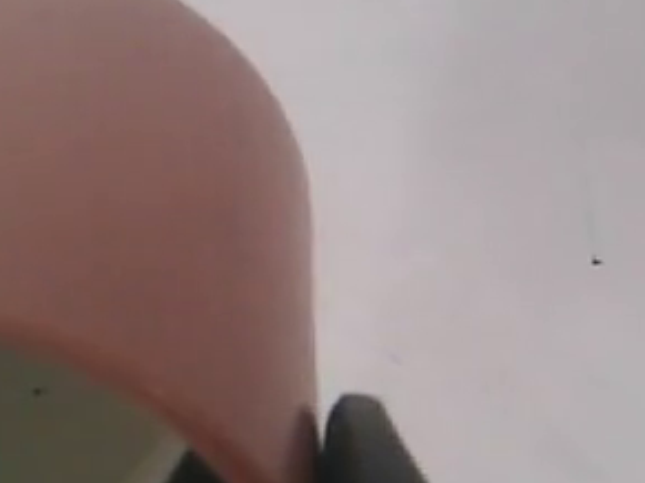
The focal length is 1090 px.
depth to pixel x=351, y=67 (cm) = 33.7
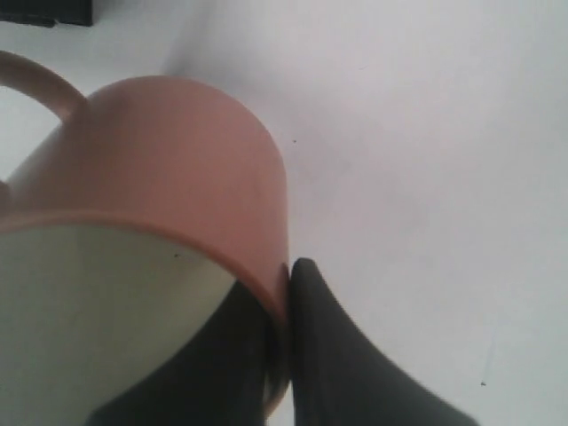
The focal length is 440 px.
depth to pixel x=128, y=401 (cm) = 6.2
